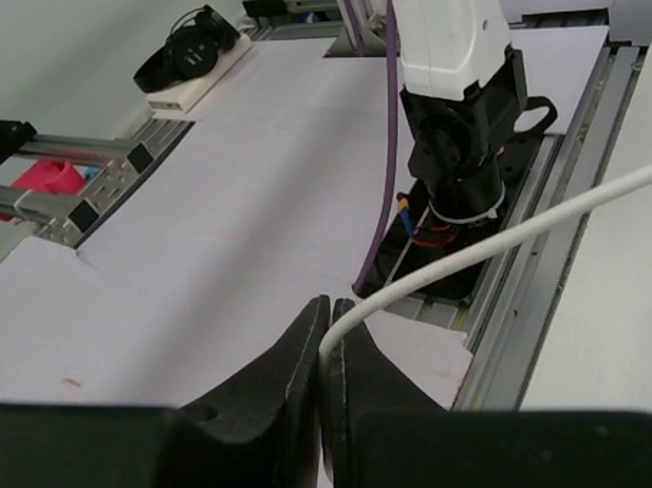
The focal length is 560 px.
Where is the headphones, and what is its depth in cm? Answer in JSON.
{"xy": [200, 36], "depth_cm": 80.2}
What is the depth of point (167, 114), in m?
0.83
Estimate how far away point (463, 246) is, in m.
0.47
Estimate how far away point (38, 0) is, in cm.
200.7
